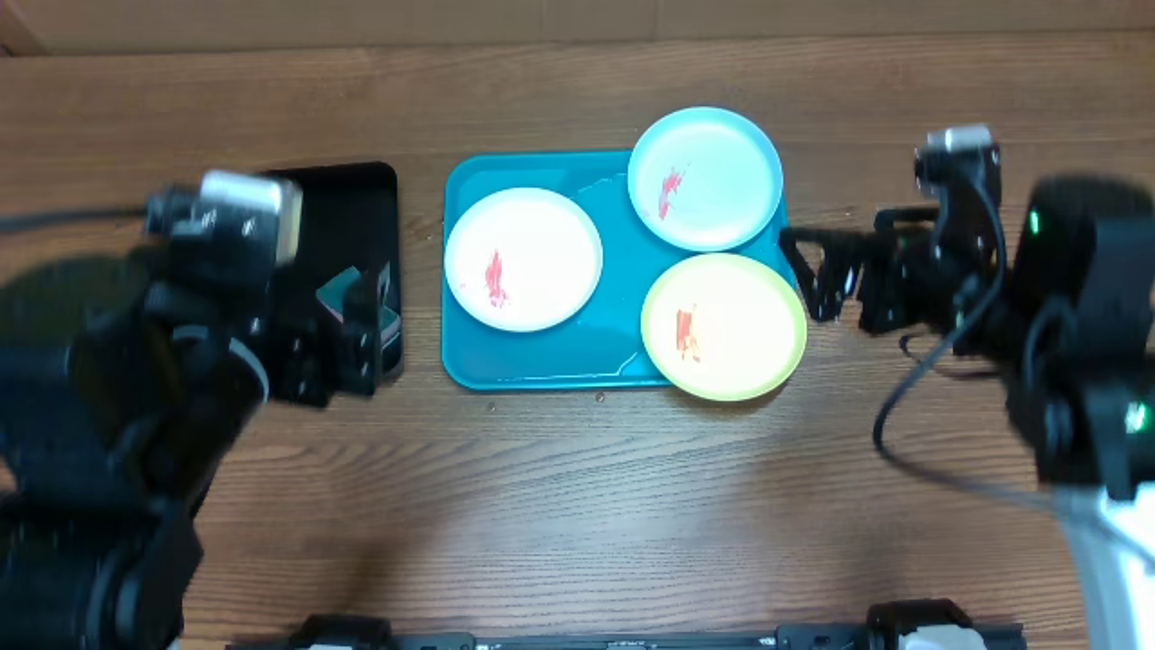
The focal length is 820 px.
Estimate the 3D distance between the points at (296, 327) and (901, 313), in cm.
38.0
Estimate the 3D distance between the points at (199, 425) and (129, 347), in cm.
6.9
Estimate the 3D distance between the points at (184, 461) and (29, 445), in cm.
6.4
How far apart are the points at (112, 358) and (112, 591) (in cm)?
8.8
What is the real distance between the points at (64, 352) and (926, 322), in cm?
47.4
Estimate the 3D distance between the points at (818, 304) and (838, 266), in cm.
3.5
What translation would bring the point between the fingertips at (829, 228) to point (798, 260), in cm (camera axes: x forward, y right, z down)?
-3.7, -3.3, 2.7
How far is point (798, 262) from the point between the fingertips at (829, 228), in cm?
5.8
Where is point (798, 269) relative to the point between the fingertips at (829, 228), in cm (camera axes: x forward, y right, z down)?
-4.2, -3.4, 3.4
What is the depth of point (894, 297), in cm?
53.3
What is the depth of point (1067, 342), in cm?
43.8
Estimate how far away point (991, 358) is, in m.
0.496
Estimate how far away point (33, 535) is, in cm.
31.1
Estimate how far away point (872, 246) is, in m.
0.527
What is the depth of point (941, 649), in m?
0.641
